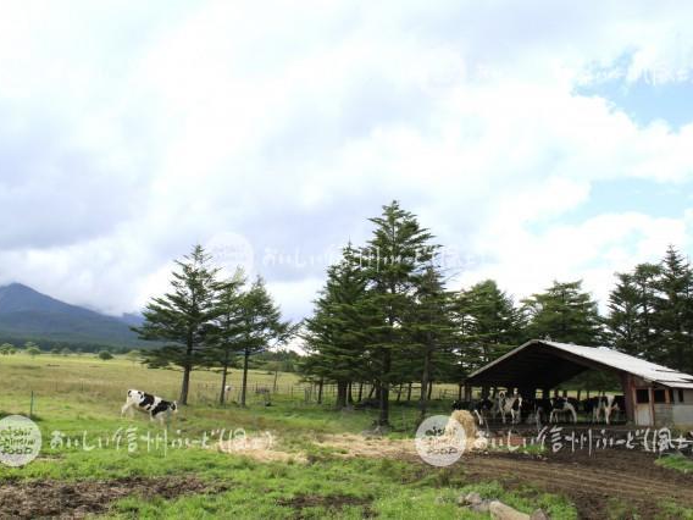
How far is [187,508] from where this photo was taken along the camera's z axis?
9.47 metres

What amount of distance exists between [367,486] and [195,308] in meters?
29.3

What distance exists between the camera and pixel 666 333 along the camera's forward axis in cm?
3970

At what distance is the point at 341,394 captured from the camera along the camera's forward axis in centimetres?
3705

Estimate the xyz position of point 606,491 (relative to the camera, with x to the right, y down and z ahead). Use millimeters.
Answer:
(5841, 5193, 11765)

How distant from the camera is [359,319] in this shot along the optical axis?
30129mm

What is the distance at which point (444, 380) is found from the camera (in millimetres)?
39767

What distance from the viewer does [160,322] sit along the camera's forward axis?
38495 mm

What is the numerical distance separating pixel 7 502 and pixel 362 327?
2176cm

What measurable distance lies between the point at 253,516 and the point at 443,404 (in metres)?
33.7

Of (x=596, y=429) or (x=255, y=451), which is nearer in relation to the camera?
(x=255, y=451)

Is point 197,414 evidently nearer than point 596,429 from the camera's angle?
No

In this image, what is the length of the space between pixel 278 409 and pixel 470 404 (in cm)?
1351

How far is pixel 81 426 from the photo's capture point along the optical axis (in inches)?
734

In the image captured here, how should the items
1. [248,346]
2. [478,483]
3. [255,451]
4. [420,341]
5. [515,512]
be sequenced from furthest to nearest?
[248,346]
[420,341]
[255,451]
[478,483]
[515,512]

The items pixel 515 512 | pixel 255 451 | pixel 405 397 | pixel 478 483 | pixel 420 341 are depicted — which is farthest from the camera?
pixel 405 397

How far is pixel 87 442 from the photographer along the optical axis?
15.7 metres

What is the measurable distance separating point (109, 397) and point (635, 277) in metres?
41.2

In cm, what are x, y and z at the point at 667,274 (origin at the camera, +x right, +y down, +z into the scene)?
(2544, 114, 4156)

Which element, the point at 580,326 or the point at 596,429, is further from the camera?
the point at 580,326

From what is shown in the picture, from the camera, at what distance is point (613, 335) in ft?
143

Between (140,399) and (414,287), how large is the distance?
14.7m

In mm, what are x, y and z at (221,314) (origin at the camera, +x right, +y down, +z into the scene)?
(-9331, 4075, 38932)
